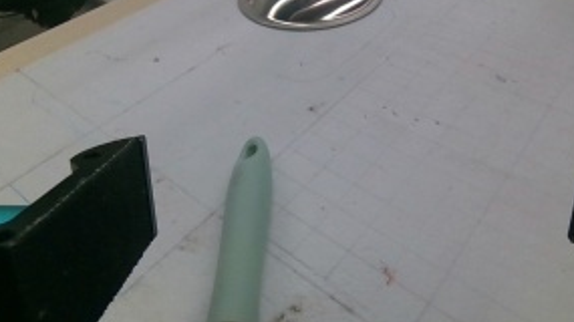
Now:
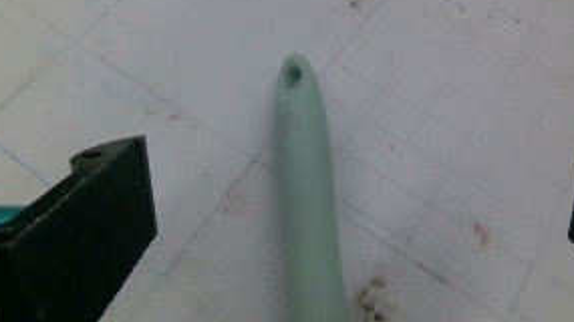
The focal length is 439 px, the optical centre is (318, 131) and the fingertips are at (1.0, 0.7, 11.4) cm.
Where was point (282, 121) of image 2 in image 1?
[235, 179]
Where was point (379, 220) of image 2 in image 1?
[304, 261]
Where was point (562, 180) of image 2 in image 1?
[462, 236]
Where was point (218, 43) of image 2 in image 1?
[203, 132]
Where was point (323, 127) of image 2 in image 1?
[266, 183]
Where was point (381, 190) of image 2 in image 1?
[310, 239]
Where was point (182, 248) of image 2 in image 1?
[141, 275]
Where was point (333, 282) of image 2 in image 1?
[250, 287]
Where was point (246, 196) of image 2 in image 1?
[201, 238]
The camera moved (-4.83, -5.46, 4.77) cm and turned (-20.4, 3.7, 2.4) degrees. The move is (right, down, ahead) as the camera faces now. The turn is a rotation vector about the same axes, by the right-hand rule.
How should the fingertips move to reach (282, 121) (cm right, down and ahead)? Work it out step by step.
Match in image 1: (235, 179)
Lens distortion: small
Corrected for the turn = (235, 179) rotated by (20.4, -3.7, -2.4) degrees = (201, 24)
Parallax in y = 24 − 121 = -97 px
Pixels from centre = 24 − 131 = -107 px
Depth = (focal length × move down − pixels from centre × move ahead) ÷ parallax = (439 × (-5.46) − (-107) × 4.77) ÷ (-97) = (-2396.94 − (-510.39)) ÷ (-97) = -1886.55 ÷ (-97) = 19.4 cm
Right of the camera = (x − centre x) × depth ÷ focal length = (282 − 318) × 19.4 ÷ 439 = -1.6 cm
Down from the camera = (y − centre y) × depth ÷ focal length = (121 − 131) × 19.4 ÷ 439 = -0.4 cm
From the fingertips = (right, down, depth) − fingertips = (-1.6, -0.4, 19.4) − (1.0, 0.7, 11.4) = (-2.6, -1.1, 8.0) cm
Would closing now pinch that exact spot? no
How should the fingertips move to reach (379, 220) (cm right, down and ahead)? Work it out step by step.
Match in image 1: (304, 261)
Lens distortion: small
Corrected for the turn = (304, 261) rotated by (20.4, -3.7, -2.4) degrees = (278, 102)
Parallax in y = 102 − 220 = -118 px
Pixels from centre = 102 − 131 = -29 px
Depth = (focal length × move down − pixels from centre × move ahead) ÷ parallax = (439 × (-5.46) − (-29) × 4.77) ÷ (-118) = (-2396.94 − (-138.33)) ÷ (-118) = -2258.61 ÷ (-118) = 19.1 cm
Right of the camera = (x − centre x) × depth ÷ focal length = (379 − 318) × 19.1 ÷ 439 = 2.7 cm
Down from the camera = (y − centre y) × depth ÷ focal length = (220 − 131) × 19.1 ÷ 439 = 3.9 cm
From the fingertips = (right, down, depth) − fingertips = (2.7, 3.9, 19.1) − (1.0, 0.7, 11.4) = (1.7, 3.2, 7.7) cm
Would closing now pinch that exact spot? no
